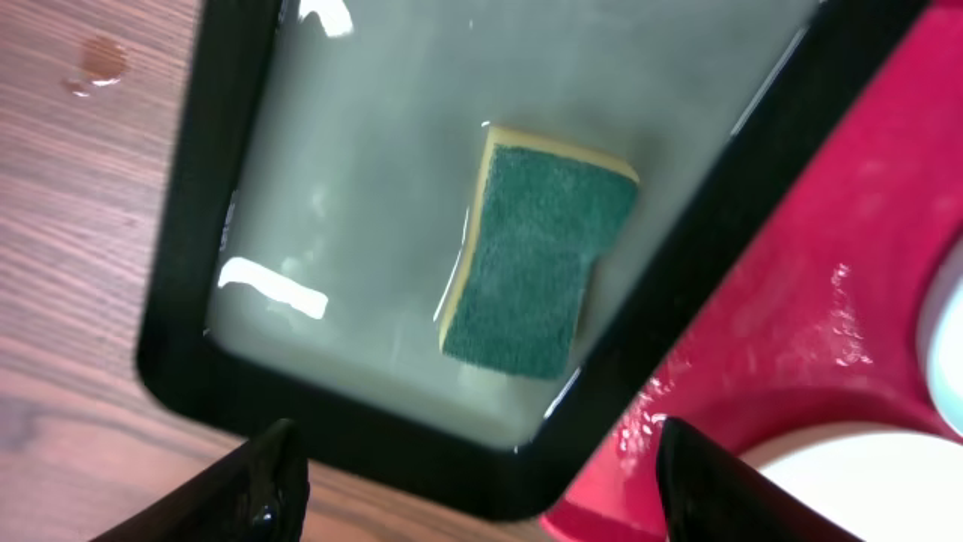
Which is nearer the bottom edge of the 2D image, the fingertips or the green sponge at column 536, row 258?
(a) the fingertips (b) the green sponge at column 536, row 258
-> a
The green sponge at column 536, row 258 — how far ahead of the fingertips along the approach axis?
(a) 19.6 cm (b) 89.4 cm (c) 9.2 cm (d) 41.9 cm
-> c
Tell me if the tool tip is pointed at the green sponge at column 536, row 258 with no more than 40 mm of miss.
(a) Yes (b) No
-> a
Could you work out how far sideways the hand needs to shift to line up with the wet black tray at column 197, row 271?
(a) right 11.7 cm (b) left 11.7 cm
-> b
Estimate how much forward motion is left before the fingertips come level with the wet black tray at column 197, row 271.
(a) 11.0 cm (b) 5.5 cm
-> a
